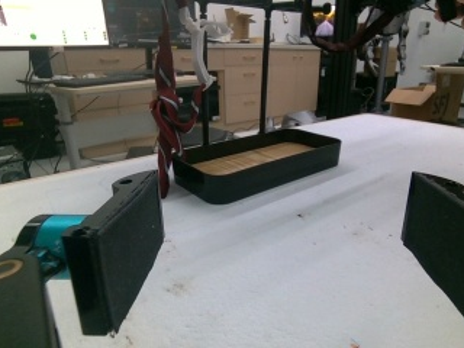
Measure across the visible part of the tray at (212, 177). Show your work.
True span ≈ 20.0 cm
Edge pixels: (176, 182), (339, 149)
Apparent span = √((339 - 176)² + (182 - 149)²) = 166 px
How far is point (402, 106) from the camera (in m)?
2.135
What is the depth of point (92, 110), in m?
2.170
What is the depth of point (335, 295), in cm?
19.2
